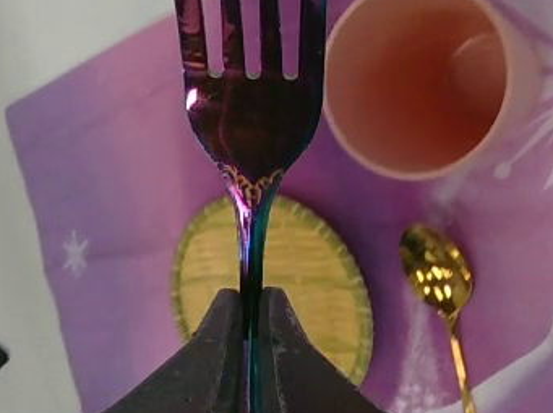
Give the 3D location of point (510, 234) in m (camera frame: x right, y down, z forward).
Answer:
(0.140, 0.017, 0.382)

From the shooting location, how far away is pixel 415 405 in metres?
0.44

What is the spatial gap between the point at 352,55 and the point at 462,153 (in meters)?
0.08

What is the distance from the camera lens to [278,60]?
128 millimetres

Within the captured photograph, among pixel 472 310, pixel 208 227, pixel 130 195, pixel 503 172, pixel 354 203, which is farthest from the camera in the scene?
pixel 130 195

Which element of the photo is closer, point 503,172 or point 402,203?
point 503,172

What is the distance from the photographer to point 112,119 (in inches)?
21.80

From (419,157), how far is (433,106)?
85 millimetres

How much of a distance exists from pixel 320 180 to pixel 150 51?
18.7 centimetres

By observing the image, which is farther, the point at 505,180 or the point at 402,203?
the point at 402,203

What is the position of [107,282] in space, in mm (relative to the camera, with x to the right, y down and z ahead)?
(-156, 71, 587)

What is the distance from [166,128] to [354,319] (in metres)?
0.22

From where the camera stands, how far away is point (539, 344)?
1.258 ft

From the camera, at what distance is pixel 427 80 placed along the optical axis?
37.5 centimetres

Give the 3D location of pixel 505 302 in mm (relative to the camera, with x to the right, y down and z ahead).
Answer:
(140, 59, 390)

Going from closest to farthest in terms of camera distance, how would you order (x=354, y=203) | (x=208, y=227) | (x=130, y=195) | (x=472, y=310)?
(x=472, y=310) → (x=354, y=203) → (x=208, y=227) → (x=130, y=195)

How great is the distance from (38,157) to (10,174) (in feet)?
0.17

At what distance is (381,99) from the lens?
0.33 m

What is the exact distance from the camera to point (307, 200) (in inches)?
17.89

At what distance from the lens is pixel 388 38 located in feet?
1.05

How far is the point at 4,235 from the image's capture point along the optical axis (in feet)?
2.21

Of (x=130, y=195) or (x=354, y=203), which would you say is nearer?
(x=354, y=203)

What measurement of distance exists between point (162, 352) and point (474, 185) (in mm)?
313
